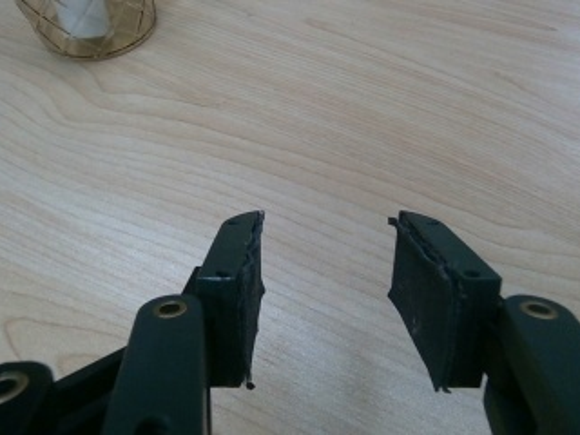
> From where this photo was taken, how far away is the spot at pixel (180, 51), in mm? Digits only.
232
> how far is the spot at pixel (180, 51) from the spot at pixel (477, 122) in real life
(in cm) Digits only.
17.1
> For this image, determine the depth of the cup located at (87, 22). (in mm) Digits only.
214
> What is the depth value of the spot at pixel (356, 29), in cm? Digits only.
24.0
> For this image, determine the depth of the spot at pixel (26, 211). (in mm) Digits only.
175
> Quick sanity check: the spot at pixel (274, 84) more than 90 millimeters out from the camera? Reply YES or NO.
YES
